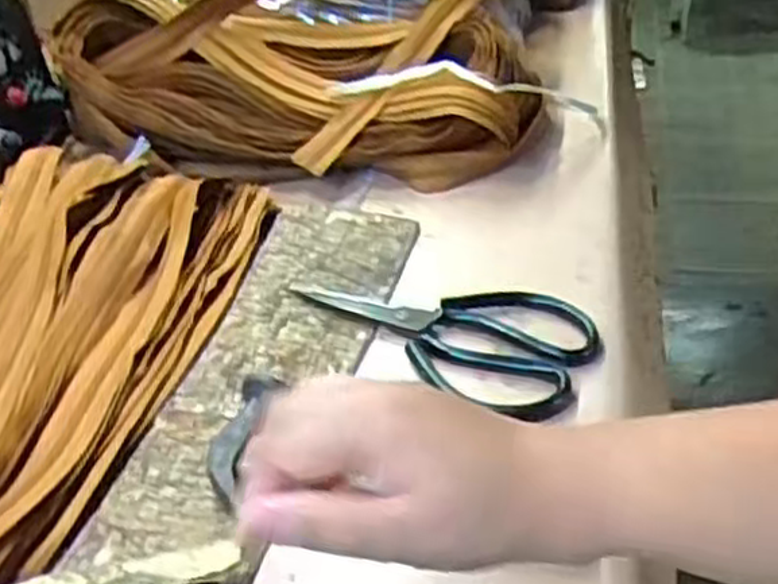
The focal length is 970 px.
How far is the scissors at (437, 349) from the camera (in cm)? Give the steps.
Edges: (302, 298), (575, 306)
Real span across the view ≈ 17.8 cm
Apparent span = √((575 − 302)² + (306 − 298)²) = 273 px
Distance = focal length × real span / apparent span = 970 × 17.8 / 273 = 63.2 cm
